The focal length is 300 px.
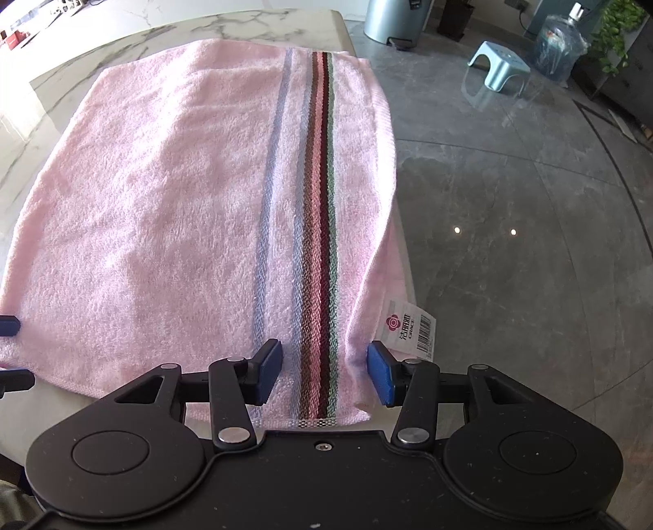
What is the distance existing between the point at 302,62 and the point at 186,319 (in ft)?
0.83

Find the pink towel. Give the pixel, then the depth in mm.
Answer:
(171, 212), 174 mm

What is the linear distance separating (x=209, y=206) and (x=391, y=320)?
0.13 m

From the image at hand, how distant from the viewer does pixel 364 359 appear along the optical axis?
5.04 inches

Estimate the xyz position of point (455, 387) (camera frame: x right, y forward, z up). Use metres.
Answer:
(0.039, 0.081, -0.034)

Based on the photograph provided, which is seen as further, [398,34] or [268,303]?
[398,34]

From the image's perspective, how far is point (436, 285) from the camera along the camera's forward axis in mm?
636

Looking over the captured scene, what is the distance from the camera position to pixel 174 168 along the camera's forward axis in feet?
0.61

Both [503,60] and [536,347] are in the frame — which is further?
[503,60]

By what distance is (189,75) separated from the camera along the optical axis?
22.7 centimetres

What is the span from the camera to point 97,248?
6.52 inches

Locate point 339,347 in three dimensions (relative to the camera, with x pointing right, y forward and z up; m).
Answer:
(0.006, 0.136, -0.033)

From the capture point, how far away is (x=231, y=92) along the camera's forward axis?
0.22 m

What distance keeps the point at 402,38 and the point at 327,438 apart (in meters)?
1.34

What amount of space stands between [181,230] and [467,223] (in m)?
0.69

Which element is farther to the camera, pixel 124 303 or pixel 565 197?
pixel 565 197

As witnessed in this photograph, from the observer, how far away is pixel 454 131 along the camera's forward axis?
80.8 cm

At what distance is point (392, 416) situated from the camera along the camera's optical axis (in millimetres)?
130
